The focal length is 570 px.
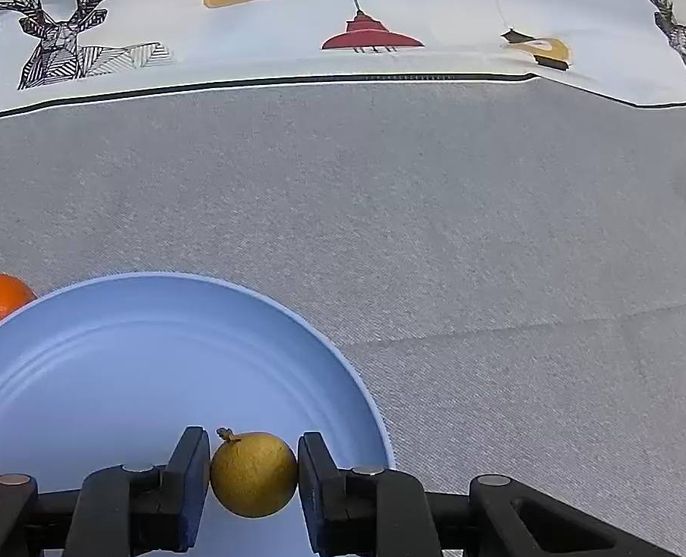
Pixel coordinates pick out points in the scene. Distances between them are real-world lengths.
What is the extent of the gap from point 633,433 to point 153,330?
238mm

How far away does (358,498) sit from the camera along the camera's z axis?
10.2 centimetres

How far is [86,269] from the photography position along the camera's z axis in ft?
0.907

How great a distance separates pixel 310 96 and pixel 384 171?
85 millimetres

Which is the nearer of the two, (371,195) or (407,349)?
(407,349)

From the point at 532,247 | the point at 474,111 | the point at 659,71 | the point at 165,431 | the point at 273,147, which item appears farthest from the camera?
the point at 659,71

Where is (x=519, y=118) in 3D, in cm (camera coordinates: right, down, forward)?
(12.9, -11.4, 38.4)

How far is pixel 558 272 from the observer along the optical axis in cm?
30.4

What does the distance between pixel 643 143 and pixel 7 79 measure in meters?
0.502

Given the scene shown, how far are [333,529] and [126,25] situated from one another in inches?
17.73

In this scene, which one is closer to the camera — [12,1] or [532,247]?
[532,247]

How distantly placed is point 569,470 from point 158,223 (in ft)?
0.805

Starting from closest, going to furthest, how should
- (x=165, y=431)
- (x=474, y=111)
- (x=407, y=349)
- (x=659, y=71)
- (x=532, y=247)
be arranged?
(x=165, y=431), (x=407, y=349), (x=532, y=247), (x=474, y=111), (x=659, y=71)

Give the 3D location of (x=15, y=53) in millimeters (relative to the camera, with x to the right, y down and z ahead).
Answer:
(-269, -198, 395)

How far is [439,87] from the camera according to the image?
0.396 meters

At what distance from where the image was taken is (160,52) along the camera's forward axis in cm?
39.8

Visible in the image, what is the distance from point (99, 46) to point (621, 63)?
0.460m

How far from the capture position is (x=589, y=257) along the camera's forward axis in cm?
31.4

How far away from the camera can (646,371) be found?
270 mm

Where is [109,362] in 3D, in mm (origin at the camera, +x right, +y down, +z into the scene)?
(-105, 37, 237)

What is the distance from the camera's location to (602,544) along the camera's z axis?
0.073 meters

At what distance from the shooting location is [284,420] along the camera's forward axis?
0.761ft

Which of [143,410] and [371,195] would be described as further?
[371,195]
